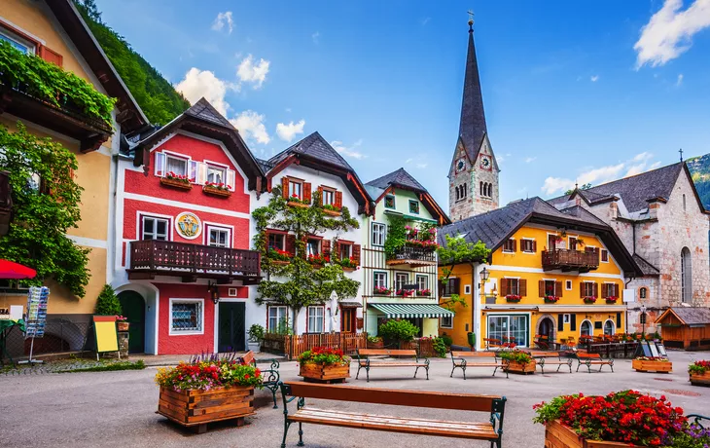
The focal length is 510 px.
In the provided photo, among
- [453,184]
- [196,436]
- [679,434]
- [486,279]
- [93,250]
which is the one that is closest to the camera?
[679,434]

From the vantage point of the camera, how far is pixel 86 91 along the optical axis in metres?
16.3

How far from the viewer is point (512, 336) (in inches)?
1282

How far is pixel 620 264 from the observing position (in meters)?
39.9

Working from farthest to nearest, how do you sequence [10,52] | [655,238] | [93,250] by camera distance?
[655,238] > [93,250] > [10,52]

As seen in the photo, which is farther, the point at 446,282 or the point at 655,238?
the point at 655,238

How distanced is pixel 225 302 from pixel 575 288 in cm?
2585

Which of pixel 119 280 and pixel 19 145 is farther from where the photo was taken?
pixel 119 280

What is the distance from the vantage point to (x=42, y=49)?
1677 cm

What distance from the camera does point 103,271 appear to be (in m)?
18.4

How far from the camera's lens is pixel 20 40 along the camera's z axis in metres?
16.2

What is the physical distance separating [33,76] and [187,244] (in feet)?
24.7

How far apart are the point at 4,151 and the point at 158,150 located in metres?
5.94

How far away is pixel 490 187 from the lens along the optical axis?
71.3 m

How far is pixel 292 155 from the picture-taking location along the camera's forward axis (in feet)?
80.6

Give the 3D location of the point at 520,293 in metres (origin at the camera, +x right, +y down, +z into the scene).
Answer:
(10.78, 4.52, 32.91)

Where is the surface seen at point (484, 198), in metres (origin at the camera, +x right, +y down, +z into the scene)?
(18.09, -3.59, 70.56)

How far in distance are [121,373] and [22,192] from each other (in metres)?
6.29

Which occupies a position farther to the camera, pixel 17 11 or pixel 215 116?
pixel 215 116

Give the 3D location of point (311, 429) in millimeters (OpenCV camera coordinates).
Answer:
(-721, 3428, 8438)

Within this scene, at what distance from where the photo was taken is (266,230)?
936 inches

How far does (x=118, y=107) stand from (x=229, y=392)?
1529cm

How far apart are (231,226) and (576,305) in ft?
83.9
